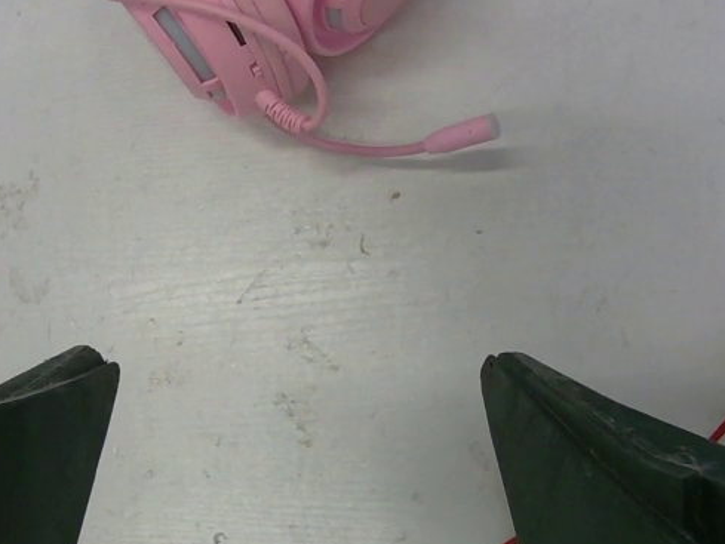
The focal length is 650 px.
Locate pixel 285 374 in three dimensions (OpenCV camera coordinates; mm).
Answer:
(-38, 49, 309)

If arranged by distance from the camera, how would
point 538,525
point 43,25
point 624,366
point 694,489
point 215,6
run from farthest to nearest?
point 43,25
point 624,366
point 215,6
point 538,525
point 694,489

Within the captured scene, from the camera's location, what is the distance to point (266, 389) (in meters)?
0.31

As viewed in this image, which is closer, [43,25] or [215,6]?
[215,6]

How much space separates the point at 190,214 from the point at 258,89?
0.09 meters

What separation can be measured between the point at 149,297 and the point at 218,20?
14.7cm

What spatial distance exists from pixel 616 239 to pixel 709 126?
0.07 meters

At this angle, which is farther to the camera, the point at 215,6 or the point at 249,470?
the point at 249,470

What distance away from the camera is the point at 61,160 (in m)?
0.33

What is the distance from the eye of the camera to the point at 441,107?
316mm

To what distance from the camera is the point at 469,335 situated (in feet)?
1.00

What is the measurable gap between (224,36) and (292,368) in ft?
0.50

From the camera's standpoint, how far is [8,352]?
0.32 m

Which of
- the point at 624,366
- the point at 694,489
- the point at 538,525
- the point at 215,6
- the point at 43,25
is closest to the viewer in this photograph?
the point at 694,489

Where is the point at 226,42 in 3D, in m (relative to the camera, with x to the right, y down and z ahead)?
(-0.051, -0.086, 0.237)

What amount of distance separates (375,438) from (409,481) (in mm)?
25

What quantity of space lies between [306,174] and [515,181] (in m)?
0.10

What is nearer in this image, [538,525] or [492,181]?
[538,525]

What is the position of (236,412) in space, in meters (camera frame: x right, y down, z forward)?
(-0.062, 0.068, 0.308)

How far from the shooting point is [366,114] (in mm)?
319

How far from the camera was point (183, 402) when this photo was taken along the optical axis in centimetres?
31.1

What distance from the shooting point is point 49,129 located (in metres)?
0.33

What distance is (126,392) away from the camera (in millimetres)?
313
